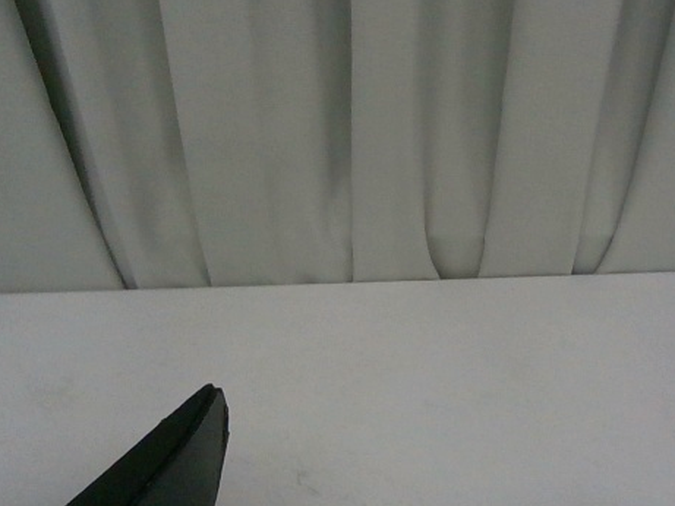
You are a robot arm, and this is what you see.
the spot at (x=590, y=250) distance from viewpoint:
0.58 m
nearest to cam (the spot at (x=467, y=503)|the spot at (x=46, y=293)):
the spot at (x=467, y=503)
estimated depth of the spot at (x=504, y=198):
0.53 m
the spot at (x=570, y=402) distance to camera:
0.45 m
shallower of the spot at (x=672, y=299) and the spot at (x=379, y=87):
the spot at (x=379, y=87)
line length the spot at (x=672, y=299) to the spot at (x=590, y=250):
0.09 m
